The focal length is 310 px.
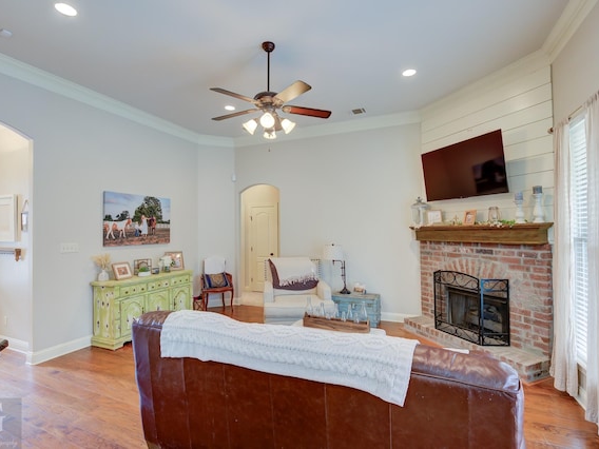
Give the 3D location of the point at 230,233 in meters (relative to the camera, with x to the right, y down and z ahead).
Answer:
(-1.31, 0.17, 5.82)

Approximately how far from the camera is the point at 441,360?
122cm

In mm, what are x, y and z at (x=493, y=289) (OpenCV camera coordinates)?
(2206, 740, 3510)

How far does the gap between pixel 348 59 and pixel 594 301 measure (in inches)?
114

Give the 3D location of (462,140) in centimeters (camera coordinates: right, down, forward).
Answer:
(209, -107, 394)

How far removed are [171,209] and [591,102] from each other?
5.12 m

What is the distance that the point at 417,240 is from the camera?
4.56 m

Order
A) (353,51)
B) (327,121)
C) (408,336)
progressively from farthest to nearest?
1. (327,121)
2. (408,336)
3. (353,51)

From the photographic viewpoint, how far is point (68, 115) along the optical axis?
366cm

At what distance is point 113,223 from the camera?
4160mm

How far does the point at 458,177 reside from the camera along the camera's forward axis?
3826mm

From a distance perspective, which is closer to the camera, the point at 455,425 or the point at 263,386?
the point at 455,425

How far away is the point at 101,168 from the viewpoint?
404 centimetres

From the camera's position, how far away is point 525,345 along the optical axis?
3182 millimetres

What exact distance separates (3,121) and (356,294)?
4677mm

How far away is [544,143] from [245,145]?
14.7 feet

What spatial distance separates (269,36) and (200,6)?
2.02 ft

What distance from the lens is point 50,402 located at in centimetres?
259

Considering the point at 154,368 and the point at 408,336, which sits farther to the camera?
the point at 408,336

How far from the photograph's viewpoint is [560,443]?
2.06 meters

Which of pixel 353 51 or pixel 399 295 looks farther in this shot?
pixel 399 295

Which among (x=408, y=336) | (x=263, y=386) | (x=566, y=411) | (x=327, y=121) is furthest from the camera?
(x=327, y=121)

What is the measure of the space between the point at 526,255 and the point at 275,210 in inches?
193
